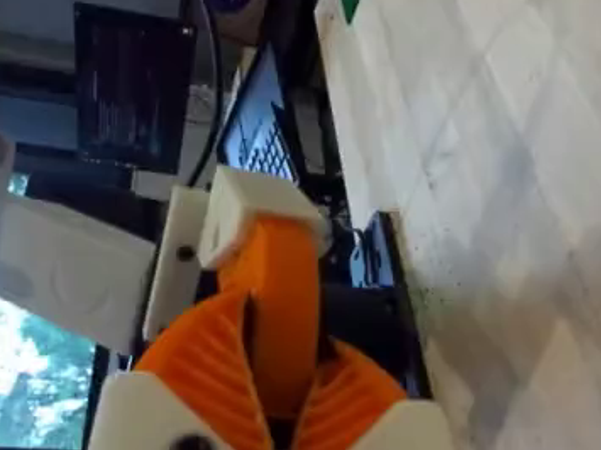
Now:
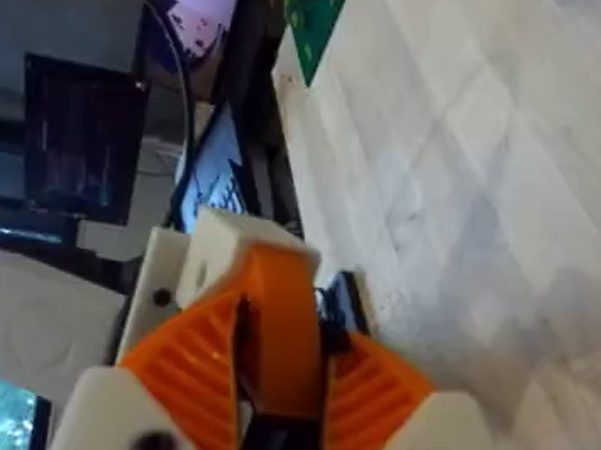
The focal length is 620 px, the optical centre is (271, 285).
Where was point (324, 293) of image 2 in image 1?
[361, 234]
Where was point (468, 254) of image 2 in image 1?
[499, 190]
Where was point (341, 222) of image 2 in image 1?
[379, 163]
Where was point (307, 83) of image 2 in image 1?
[348, 21]
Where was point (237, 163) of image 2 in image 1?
[280, 106]
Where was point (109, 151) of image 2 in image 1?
[157, 100]
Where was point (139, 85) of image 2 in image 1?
[186, 31]
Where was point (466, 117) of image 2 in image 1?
[501, 49]
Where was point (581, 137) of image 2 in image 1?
out of view
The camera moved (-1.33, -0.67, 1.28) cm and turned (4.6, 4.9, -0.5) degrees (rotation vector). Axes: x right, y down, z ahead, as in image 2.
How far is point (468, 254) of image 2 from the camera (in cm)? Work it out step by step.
Same point in image 1: (499, 190)
Lens distortion: small
With the camera's turn undone = (499, 190) rotated by (-4.6, -4.9, 0.5) degrees = (439, 244)
Disparity in x = 439 - 468 = -29 px
Pixels from centre = 439 - 271 = 168 px
Depth = (focal length * move right - pixels from centre * move ahead) / disparity = (620 * (-1.33) - 168 * 1.28) / (-29) = (-824.6 - 215.04) / (-29) = -1039.64 / (-29) = 35.8 cm
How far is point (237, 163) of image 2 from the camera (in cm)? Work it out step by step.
Same point in image 1: (280, 106)
Lens distortion: small
With the camera's turn undone = (280, 106) rotated by (-4.6, -4.9, 0.5) degrees = (229, 158)
Disparity in x = 229 - 237 = -8 px, too small to triangulate
Estimated depth ≈ 78.3 cm
